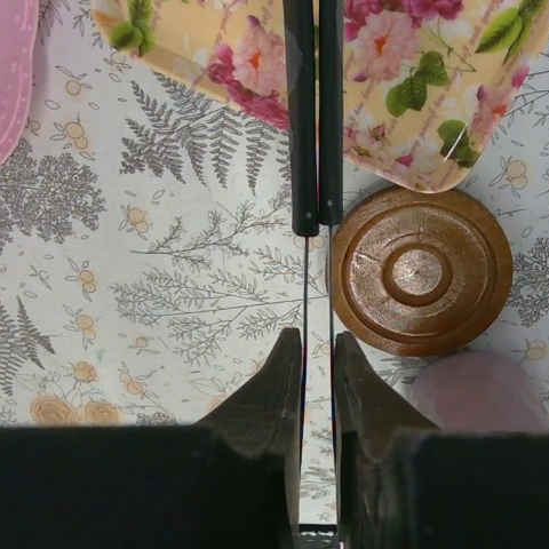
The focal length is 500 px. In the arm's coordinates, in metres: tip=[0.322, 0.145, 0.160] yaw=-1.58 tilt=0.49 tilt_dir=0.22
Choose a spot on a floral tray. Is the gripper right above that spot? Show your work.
Floral tray: pixel (438, 54)
Spot straight below the gripper: (354, 213)
Gap right in the picture ≈ 0.040 m
Gap up in the picture ≈ 0.083 m
Picture right, in the arm's axes = (cos(yaw), sin(yaw)) = (cos(-1.58), sin(-1.58)) = (-0.009, -1.000)
Picture up, in the arm's axes = (-sin(yaw), cos(yaw)) = (1.000, -0.009)
Move = gap right × picture right + gap up × picture up = 0.040 × (-0.009, -1.000) + 0.083 × (1.000, -0.009) = (0.083, -0.041) m
New position = tip + move = (0.322, 0.145) + (0.083, -0.041) = (0.405, 0.104) m
Distance to move = √(0.083² + (-0.041)²) = 0.093 m
Lined up (within 0.02 m)? 0.093 ≥ 0.02, so no
